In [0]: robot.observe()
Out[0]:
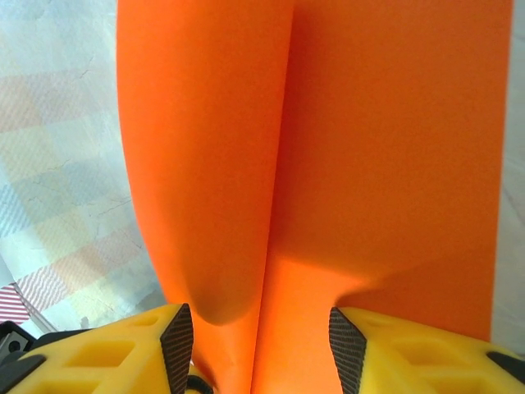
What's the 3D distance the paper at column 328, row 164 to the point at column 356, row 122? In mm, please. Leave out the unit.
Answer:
11
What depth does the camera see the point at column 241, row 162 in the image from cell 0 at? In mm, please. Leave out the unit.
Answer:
72
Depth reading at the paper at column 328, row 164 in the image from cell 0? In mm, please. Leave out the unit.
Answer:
70
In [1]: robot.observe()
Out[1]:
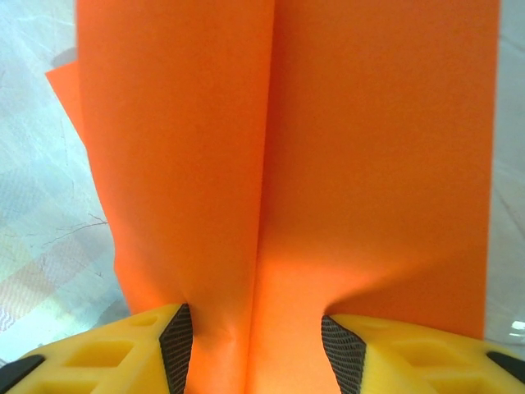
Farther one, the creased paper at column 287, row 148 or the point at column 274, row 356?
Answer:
point at column 274, row 356
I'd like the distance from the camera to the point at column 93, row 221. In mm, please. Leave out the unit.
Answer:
101
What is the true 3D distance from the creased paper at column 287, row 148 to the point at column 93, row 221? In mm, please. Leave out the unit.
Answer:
74
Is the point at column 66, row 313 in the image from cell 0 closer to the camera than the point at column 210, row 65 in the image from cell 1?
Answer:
nope
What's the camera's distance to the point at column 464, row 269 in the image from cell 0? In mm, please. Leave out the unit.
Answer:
64
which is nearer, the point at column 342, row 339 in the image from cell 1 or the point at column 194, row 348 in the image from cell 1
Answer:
point at column 342, row 339 in the image from cell 1
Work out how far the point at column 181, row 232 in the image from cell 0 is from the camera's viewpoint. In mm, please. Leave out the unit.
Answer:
84
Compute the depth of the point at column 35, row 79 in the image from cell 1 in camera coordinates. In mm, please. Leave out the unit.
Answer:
76
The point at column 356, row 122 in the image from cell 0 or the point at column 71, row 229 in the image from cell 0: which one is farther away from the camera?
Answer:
point at column 71, row 229 in the image from cell 0
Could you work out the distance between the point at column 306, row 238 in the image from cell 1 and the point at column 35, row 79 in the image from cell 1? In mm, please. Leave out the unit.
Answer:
73
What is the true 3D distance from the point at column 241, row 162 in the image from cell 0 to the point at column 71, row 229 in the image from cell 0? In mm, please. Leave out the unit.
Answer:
197
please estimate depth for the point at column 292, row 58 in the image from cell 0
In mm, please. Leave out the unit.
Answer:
67
